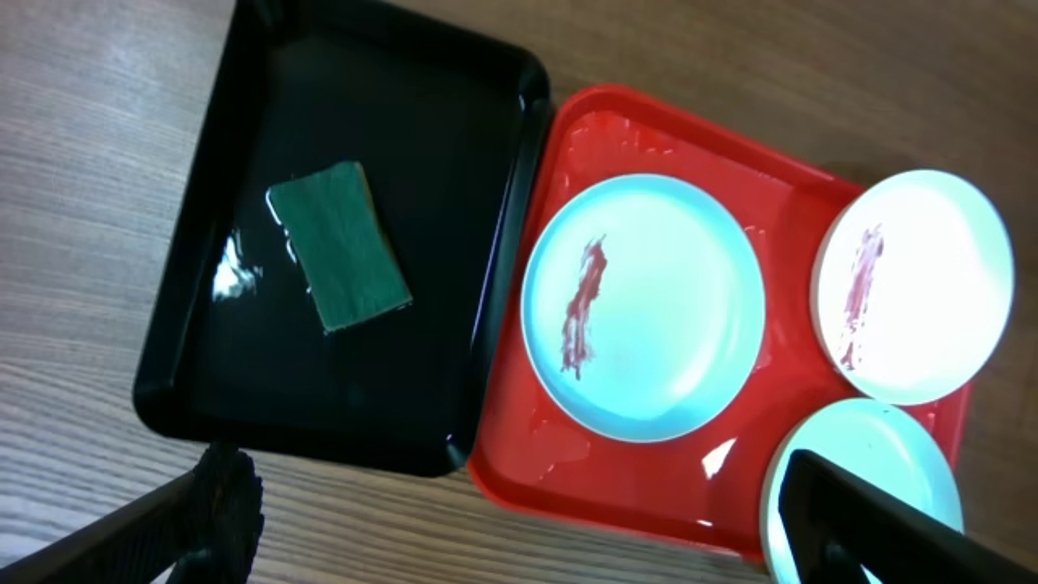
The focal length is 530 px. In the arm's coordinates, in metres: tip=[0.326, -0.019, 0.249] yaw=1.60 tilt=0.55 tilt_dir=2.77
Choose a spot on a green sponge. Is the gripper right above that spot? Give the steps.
Green sponge: at (338, 245)
Where the gripper would land: (426, 362)
Gap right in the picture ~ -0.054 m
Gap up in the picture ~ 0.071 m
Picture right, in the arm's axes = (cos(yaw), sin(yaw)) = (cos(1.60), sin(1.60)) = (-0.029, 1.000)
Picture up, in the arm's axes = (-sin(yaw), cos(yaw)) = (-1.000, -0.029)
Move = gap right * picture right + gap up * picture up = -0.054 * (-0.029, 1.000) + 0.071 * (-1.000, -0.029) = (-0.069, -0.056) m
New position = tip + move = (0.326, -0.019) + (-0.069, -0.056) = (0.257, -0.075) m
Length of the move = sqrt((-0.069)**2 + (-0.056)**2) = 0.089 m
Lined up (within 0.02 m)? 0.089 >= 0.02, so no
